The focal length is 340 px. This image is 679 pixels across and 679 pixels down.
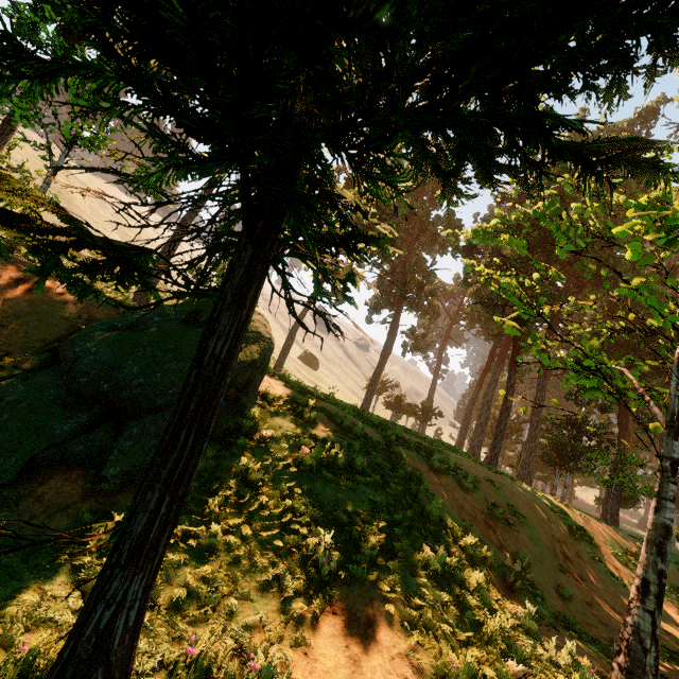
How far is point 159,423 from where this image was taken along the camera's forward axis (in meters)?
6.53

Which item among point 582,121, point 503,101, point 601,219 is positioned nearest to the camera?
point 582,121

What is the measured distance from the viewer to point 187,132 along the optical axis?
2.36 metres

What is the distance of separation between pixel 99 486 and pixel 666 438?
34.7 feet

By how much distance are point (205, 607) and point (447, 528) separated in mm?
6296

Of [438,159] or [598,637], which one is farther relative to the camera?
[598,637]

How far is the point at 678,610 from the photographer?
1278 centimetres

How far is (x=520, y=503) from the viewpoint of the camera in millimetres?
13820

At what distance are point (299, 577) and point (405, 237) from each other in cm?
3400

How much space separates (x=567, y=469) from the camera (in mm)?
27891

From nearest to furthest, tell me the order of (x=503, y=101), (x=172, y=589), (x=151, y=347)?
(x=503, y=101)
(x=172, y=589)
(x=151, y=347)

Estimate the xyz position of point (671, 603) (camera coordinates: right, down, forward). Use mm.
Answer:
(12817, 10192, 13125)

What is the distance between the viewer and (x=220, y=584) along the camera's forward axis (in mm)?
4578

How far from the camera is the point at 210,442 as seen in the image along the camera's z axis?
7145 mm

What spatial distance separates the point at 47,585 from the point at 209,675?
2272 mm

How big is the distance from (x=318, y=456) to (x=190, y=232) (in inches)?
211

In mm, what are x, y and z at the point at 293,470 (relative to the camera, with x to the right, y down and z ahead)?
(-952, 2703, 7004)

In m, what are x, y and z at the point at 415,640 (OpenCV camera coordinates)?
(1.00, 3.98, 4.49)

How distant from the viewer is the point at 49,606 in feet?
12.5

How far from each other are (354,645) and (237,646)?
146cm

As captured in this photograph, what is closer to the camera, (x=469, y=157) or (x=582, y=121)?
(x=582, y=121)

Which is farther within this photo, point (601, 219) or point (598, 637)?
point (601, 219)

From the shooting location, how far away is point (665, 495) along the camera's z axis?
656 cm
